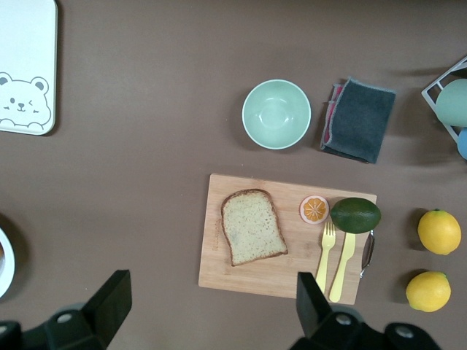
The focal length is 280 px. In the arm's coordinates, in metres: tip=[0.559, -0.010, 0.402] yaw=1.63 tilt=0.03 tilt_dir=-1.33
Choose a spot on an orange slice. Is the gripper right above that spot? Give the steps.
Orange slice: pixel (314, 207)
Where the gripper would land: (233, 182)
Offset right in the picture ≈ 0.158 m
Offset up in the picture ≈ -0.050 m
Picture right, in the arm's axes = (cos(yaw), sin(yaw)) = (cos(1.63), sin(1.63)) = (-0.059, 0.998)
Picture up, in the arm's axes = (-sin(yaw), cos(yaw)) = (-0.998, -0.059)
Move = offset right * picture right + offset up * picture up = 0.158 * (-0.059, 0.998) + (-0.050) * (-0.998, -0.059) = (0.041, 0.161) m
Goal = tip + move = (0.559, -0.010) + (0.041, 0.161) = (0.600, 0.151) m
Length of the move = sqrt(0.041^2 + 0.161^2) = 0.166 m
Lined up (within 0.02 m)? 0.166 >= 0.02, so no
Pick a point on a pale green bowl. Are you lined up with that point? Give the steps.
Pale green bowl: pixel (276, 114)
Where the gripper would land: (233, 182)
Offset right in the picture ≈ 0.082 m
Offset up in the picture ≈ 0.130 m
Picture right, in the arm's axes = (cos(yaw), sin(yaw)) = (cos(1.63), sin(1.63)) = (-0.059, 0.998)
Picture up, in the arm's axes = (-sin(yaw), cos(yaw)) = (-0.998, -0.059)
Move = offset right * picture right + offset up * picture up = 0.082 * (-0.059, 0.998) + 0.130 * (-0.998, -0.059) = (-0.135, 0.074) m
Goal = tip + move = (0.559, -0.010) + (-0.135, 0.074) = (0.424, 0.064) m
Length of the move = sqrt((-0.135)^2 + 0.074^2) = 0.154 m
Lined up (within 0.02 m)? 0.154 >= 0.02, so no
